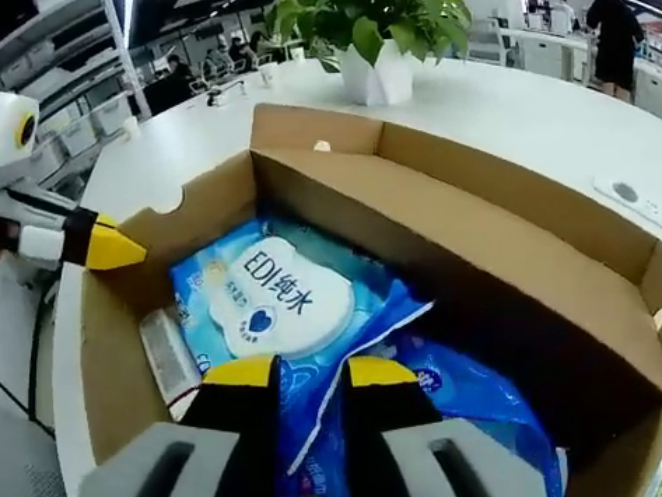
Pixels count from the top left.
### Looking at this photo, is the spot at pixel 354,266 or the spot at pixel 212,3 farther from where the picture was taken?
the spot at pixel 212,3

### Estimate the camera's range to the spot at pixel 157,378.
14.6 cm

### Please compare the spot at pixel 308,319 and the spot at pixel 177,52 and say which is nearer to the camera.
the spot at pixel 308,319

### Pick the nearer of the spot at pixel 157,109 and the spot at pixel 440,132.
the spot at pixel 440,132

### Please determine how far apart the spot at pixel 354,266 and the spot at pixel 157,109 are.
260.3 cm

